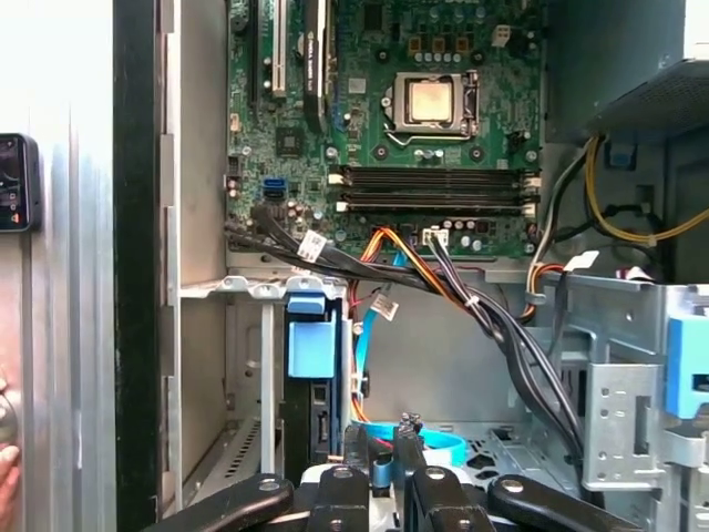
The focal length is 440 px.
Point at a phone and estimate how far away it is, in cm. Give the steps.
Location: (20, 194)
Edges: (21, 134), (21, 231)
Span in the image = 231 - 134 = 97 px
Actual span: about 7.6 cm
Distance = focal length * actual span / span in the image = 440 * 7.6 / 97 = 34.5 cm
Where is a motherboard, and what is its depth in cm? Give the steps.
Location: (380, 113)
Edges: (230, 123), (539, 130)
Span in the image = sqrt((539 - 230)^2 + (130 - 123)^2) = 309 px
Actual span: about 24.0 cm
Distance = focal length * actual span / span in the image = 440 * 24.0 / 309 = 34.2 cm
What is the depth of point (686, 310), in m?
0.20
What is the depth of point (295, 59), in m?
0.34
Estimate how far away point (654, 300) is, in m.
0.21
